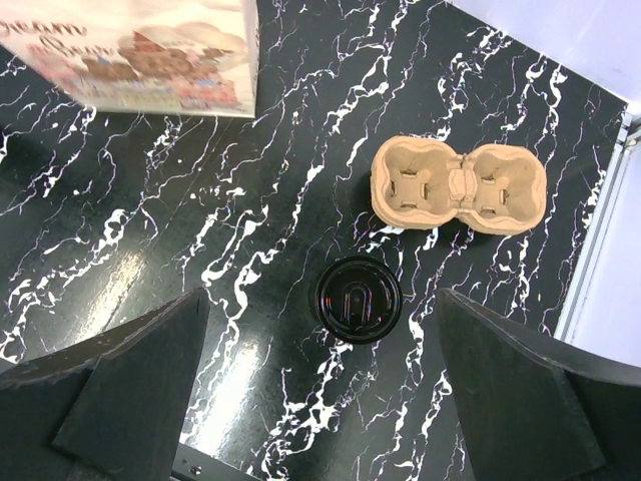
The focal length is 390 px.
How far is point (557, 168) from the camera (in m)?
0.568
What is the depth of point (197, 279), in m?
0.470
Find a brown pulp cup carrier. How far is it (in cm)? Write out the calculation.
Location: (426, 185)
Opposite edges: (370, 179), (545, 192)
Size in pixels = √((545 − 370)² + (192 − 179)²) = 175 px
Actual size ≈ 21.9 cm
Depth = focal length × actual size ÷ size in pixels = 390 × 21.9 ÷ 175 = 48.8 cm
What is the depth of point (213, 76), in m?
0.401
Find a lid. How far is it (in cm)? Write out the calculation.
Location: (357, 298)
Opposite edges: (333, 265), (383, 335)
Size in pixels = √((383 − 333)² + (335 − 265)²) = 86 px
Actual size ≈ 8.7 cm
Depth = focal length × actual size ÷ size in pixels = 390 × 8.7 ÷ 86 = 39.5 cm
